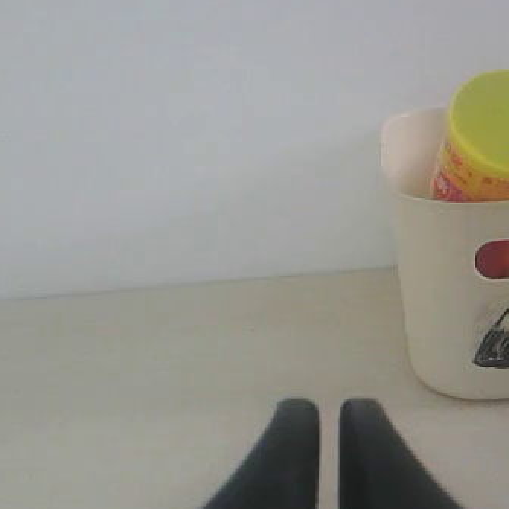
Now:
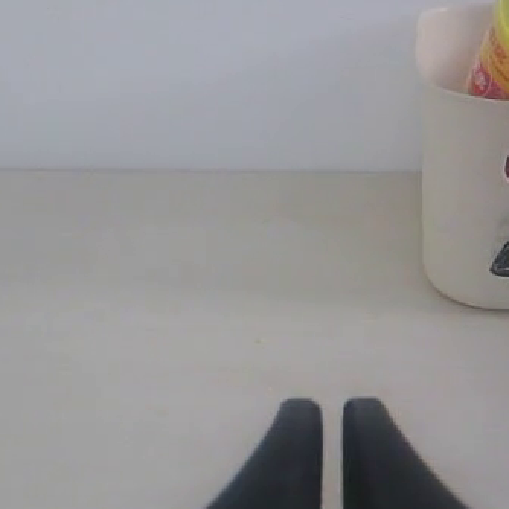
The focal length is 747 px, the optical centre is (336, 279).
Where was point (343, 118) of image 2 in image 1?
[322, 223]
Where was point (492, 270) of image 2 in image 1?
[476, 362]
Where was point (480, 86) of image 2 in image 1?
[443, 190]
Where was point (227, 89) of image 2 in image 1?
[209, 206]
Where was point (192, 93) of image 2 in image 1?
[175, 214]
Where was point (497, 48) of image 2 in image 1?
[453, 155]
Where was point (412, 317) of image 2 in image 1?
[403, 416]
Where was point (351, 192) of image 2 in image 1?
[336, 294]
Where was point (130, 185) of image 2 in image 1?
[120, 306]
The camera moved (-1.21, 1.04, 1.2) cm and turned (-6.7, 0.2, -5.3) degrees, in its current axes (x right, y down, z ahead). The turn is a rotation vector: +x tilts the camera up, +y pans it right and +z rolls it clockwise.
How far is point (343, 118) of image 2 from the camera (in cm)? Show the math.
Same point in image 1: (322, 223)
Lens distortion: small
Without the rotation = (322, 223) rotated by (6.7, -0.2, 5.3) degrees = (329, 133)
Parallax in y = 133 - 118 = 15 px
Pixels from centre = 133 - 279 = -146 px
Depth = (focal length * move down - pixels from centre * move ahead) / parallax = (747 * 1.04 - (-146) * 1.2) / 15 = (776.88 - (-175.2)) / 15 = 952.08 / 15 = 63.5 cm
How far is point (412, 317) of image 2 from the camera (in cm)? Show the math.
Same point in image 1: (403, 416)
Lens distortion: small
Without the rotation = (403, 416) rotated by (6.7, -0.2, 5.3) degrees = (391, 333)
Parallax in x = 391 - 412 = -21 px
Pixels from centre = 391 - 336 = 55 px
Depth = (focal length * move right - pixels from centre * move ahead) / parallax = (747 * (-1.21) - 55 * 1.2) / (-21) = (-903.87 - 66) / (-21) = -969.87 / (-21) = 46.2 cm
